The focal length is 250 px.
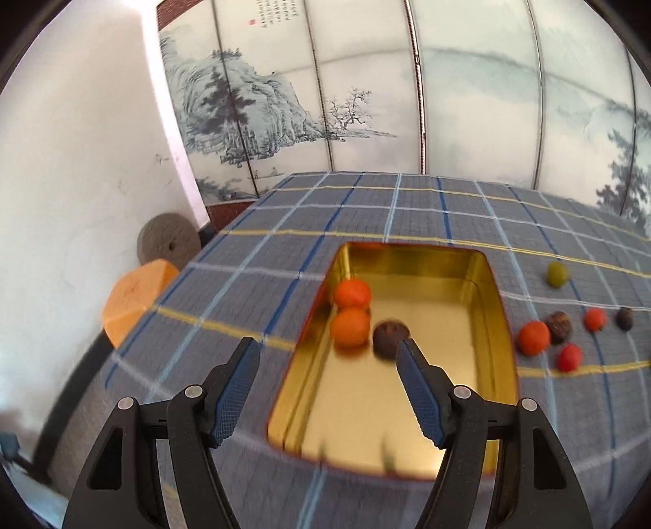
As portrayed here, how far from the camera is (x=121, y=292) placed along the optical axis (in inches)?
26.63

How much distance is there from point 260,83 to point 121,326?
1.233 m

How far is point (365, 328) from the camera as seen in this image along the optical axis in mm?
230

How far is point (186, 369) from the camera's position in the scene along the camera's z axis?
0.792ft

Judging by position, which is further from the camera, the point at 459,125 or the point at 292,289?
the point at 459,125

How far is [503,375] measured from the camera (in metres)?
0.158

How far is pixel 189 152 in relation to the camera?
1.334 metres

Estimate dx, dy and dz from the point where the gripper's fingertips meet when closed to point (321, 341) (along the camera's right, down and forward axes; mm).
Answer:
(-5, 33, 121)

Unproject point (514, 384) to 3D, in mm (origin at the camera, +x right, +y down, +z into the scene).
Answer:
(140, 81, 133)

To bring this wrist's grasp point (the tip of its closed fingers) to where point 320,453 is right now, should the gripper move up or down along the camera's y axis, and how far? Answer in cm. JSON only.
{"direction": "down", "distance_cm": 10.9}

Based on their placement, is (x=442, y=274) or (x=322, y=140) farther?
(x=322, y=140)

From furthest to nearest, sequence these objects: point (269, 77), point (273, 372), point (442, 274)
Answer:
1. point (269, 77)
2. point (442, 274)
3. point (273, 372)

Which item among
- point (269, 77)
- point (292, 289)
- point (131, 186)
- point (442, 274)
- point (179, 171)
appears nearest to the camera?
point (442, 274)

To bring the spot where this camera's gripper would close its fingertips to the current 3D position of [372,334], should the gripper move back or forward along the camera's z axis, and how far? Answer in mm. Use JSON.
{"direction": "forward", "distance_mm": 101}

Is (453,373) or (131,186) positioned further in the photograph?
(131,186)

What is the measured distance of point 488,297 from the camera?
0.225 m

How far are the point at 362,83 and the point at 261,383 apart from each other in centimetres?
107.8

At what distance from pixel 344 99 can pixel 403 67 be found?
1.048 feet

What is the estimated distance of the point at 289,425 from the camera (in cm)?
18.0

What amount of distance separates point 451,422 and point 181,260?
1721 mm

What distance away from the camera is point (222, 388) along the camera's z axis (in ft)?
0.243

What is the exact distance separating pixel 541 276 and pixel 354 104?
0.984 metres

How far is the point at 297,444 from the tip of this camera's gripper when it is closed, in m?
0.115

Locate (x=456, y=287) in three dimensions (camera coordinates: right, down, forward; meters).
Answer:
(0.161, 0.014, 0.280)

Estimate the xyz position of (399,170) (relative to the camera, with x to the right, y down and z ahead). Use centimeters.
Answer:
(30.9, -43.9, 95.5)

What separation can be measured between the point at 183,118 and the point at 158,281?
1.173 meters

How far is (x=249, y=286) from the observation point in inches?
13.45
